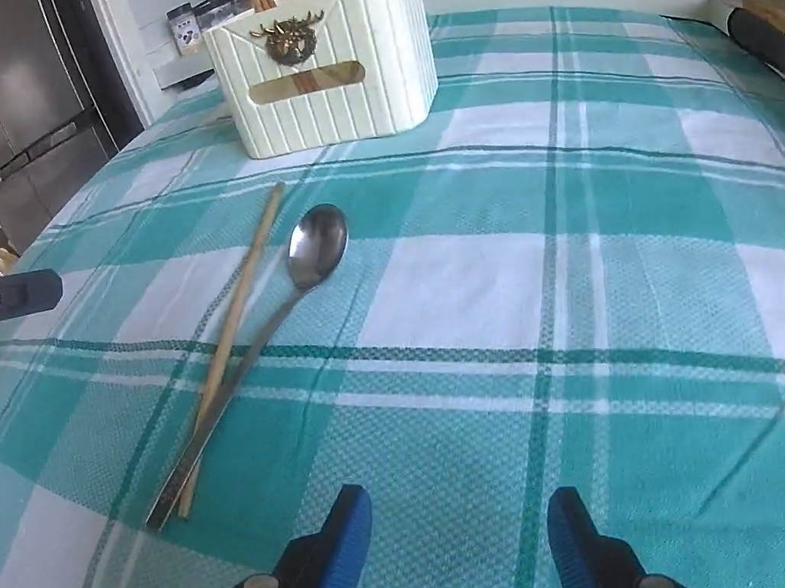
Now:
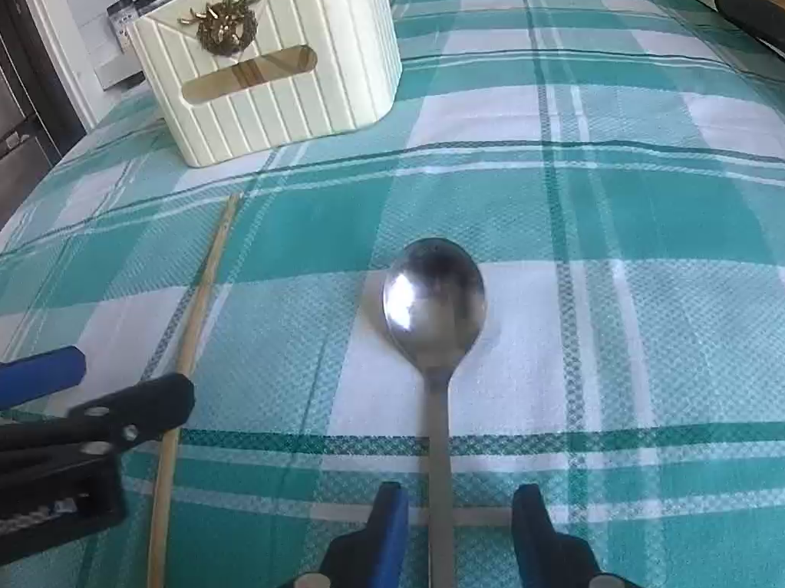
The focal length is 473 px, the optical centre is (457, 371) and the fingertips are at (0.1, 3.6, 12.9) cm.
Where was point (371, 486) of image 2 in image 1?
[383, 383]
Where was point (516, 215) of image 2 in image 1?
[517, 201]
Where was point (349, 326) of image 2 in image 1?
[380, 275]
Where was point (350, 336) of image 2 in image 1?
[379, 281]
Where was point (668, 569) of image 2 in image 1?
[611, 451]
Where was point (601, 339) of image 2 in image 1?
[573, 288]
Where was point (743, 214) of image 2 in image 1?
[711, 204]
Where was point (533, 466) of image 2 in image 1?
[509, 371]
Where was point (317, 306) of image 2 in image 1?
[355, 261]
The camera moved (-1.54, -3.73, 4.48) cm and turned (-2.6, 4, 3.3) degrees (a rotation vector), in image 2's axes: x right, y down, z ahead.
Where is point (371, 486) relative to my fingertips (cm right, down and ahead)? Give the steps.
In image 1: (383, 383)
Lens distortion: small
Without the rotation = (383, 383) rotated by (2.6, -4, -3.3) degrees = (349, 367)
Disparity in y = 367 - 486 = -119 px
Pixels from centre = 367 - 371 = -4 px
Depth = (focal length · move down - pixels from centre · move ahead) / disparity = (473 · (-3.73) - (-4) · 4.48) / (-119) = (-1764.29 - (-17.92)) / (-119) = -1746.37 / (-119) = 14.7 cm
Right of the camera ≈ -2.8 cm
Down from the camera ≈ 3.7 cm
From the fingertips = (right, down, depth) - fingertips = (-2.8, 3.7, 14.7) - (0.1, 3.6, 12.9) = (-2.9, 0.1, 1.8) cm
Is that point where the fingertips would close? no
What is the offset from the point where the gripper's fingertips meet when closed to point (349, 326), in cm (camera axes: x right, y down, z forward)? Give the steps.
In image 1: (380, 275)
Lens distortion: small
Without the rotation = (380, 275) rotated by (2.6, -4, -3.3) degrees = (338, 257)
Disparity in y = 257 - 326 = -69 px
Pixels from centre = 257 - 371 = -114 px
Depth = (focal length · move down - pixels from centre · move ahead) / disparity = (473 · (-3.73) - (-114) · 4.48) / (-69) = (-1764.29 - (-510.72)) / (-69) = -1253.57 / (-69) = 18.2 cm
Right of the camera = (x - centre x) · depth / focal length = (349 - 457) · 18.2 / 473 = -4.2 cm
Down from the camera = (y - centre y) · depth / focal length = (326 - 371) · 18.2 / 473 = -1.7 cm
From the fingertips = (right, down, depth) - fingertips = (-4.2, -1.7, 18.2) - (0.1, 3.6, 12.9) = (-4.3, -5.3, 5.3) cm
Is that point where the fingertips would close? no
